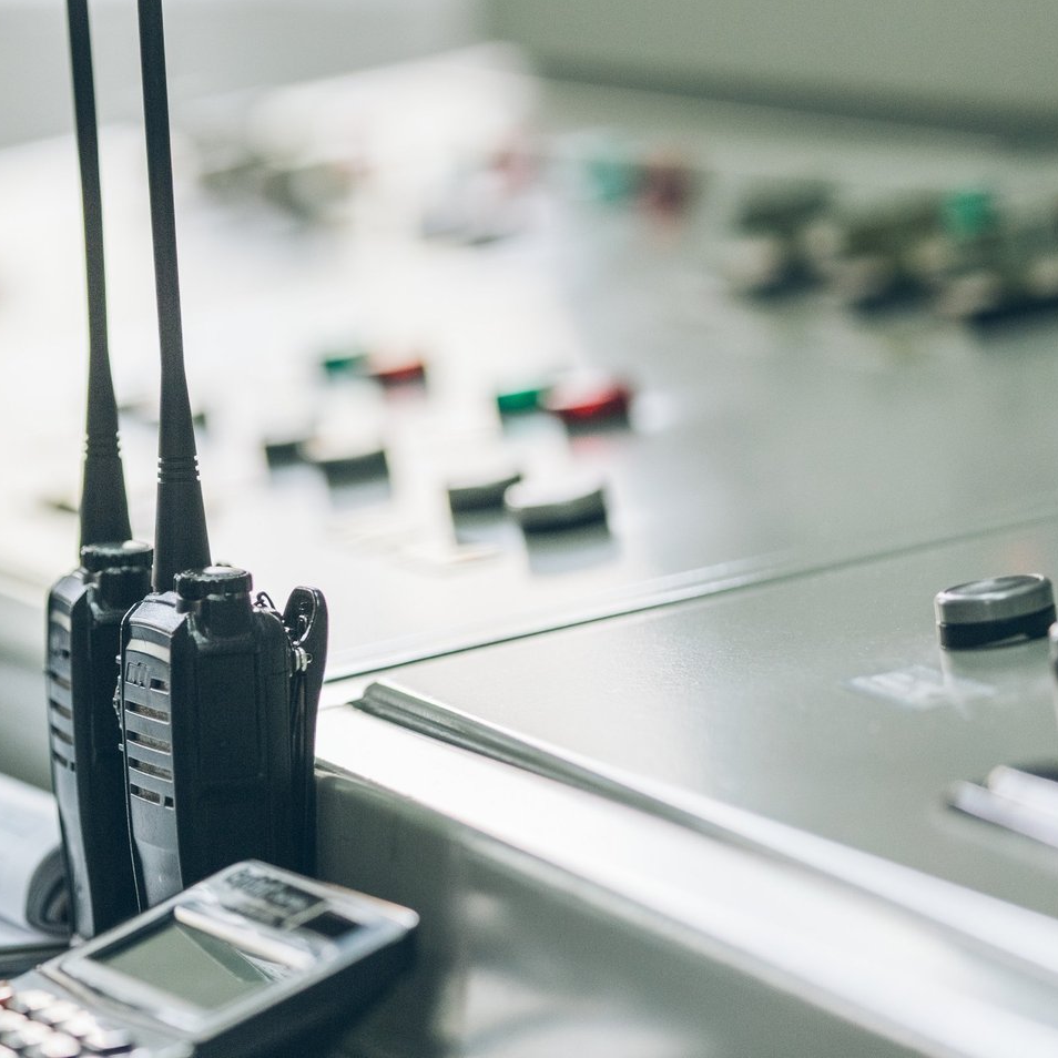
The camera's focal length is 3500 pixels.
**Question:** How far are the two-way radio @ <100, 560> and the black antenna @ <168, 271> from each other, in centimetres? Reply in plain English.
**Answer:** Straight-line distance, the two-way radio @ <100, 560> to the black antenna @ <168, 271>: 8.1 cm.

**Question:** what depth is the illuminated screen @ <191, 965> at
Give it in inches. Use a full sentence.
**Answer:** The depth of the illuminated screen @ <191, 965> is 31.5 in.

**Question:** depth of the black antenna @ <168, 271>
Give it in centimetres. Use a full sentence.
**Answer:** The black antenna @ <168, 271> sits 83.8 cm from the camera.

